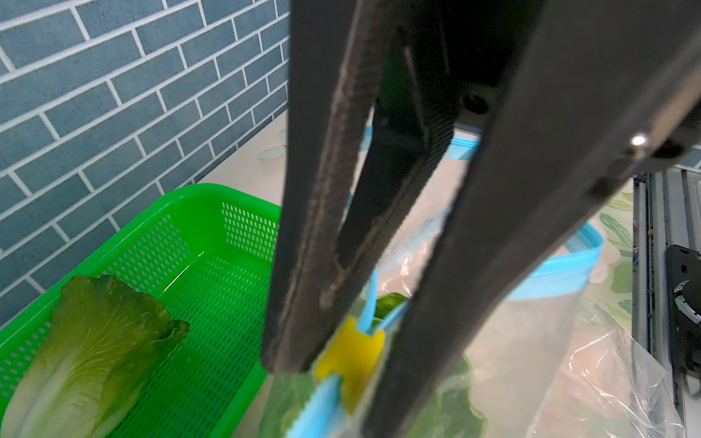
Question: how far is the loose cabbage seen at (89, 366) from point (1, 153) in real life
Report lengths in inches. Format: JSON
Answer: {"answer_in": 10.3}

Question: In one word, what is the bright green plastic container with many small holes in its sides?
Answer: Basket

Question: Can you tell how far the loose cabbage seen at (89, 366) is from the camera, in inches? Format: JSON
Answer: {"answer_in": 12.7}

Question: Of the green basket seen at (192, 191) and point (647, 182), which one is farther from the camera? Format: JSON
Answer: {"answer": "point (647, 182)"}

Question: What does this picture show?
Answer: A black gripper is over a clear bag with a blue zip edge and leafy greens inside, next to a green basket holding a leafy vegetable by a tiled wall.

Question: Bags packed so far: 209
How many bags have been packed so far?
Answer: 209 bags

Question: Camera-to-point (51, 389) range, in inches? Format: JSON
Answer: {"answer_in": 12.2}

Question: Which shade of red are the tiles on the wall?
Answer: They're blue-grey, not red.

